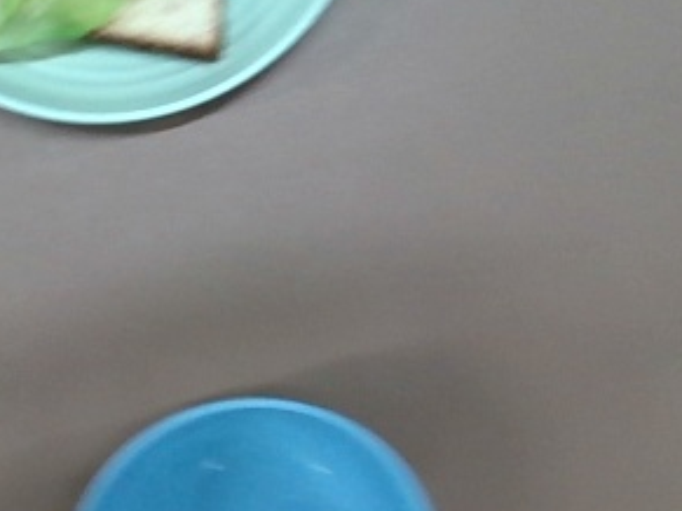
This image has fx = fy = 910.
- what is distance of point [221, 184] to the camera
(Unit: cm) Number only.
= 35.7
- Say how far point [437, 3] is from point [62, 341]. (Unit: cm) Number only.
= 19.5
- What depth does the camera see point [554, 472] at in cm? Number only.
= 39.1
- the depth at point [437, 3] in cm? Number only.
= 36.5
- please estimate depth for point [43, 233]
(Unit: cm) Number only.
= 34.6
